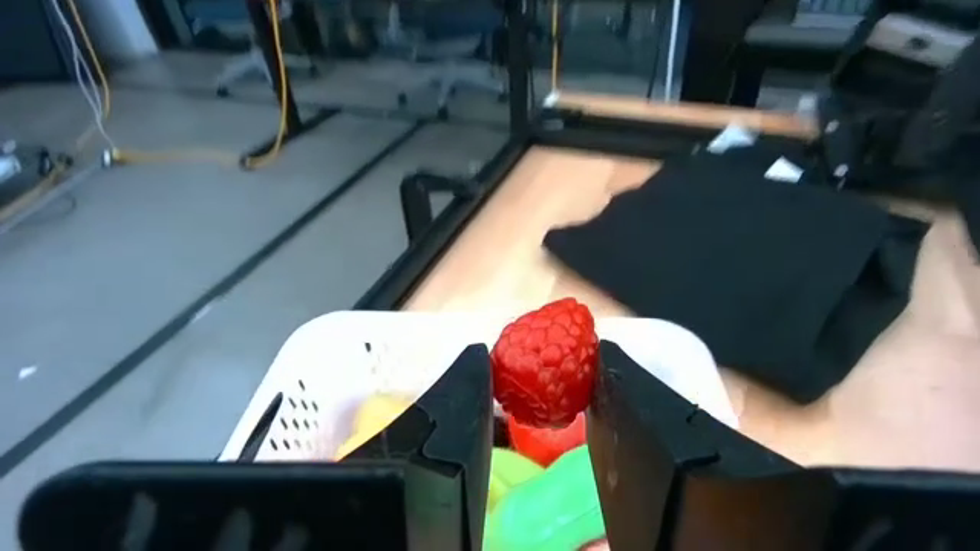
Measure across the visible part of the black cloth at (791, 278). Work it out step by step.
True size ≈ 22.0 cm
Edge pixels: (620, 195), (887, 325)
Size in the image = √((887 − 620)² + (325 − 195)²) = 297 px
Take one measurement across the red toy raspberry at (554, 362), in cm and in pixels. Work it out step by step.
True size ≈ 2.0 cm
Edge pixels: (492, 362), (596, 362)
Size in the image = 596 − 492 = 104 px
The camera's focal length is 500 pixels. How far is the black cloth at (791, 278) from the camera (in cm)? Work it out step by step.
Distance from the camera = focal length × true size / size in the image = 500 × 22.0 / 297 = 37.0 cm
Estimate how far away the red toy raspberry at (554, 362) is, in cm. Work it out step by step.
Distance from the camera = focal length × true size / size in the image = 500 × 2.0 / 104 = 9.6 cm
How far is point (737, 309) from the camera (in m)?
0.331
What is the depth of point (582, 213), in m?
0.459
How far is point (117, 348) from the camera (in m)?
1.478
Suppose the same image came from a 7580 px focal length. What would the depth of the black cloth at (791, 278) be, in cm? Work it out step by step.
Distance from the camera = focal length × true size / size in the image = 7580 × 22.0 / 297 = 561.5 cm
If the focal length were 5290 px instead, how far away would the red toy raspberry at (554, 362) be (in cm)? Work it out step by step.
Distance from the camera = focal length × true size / size in the image = 5290 × 2.0 / 104 = 101.7 cm
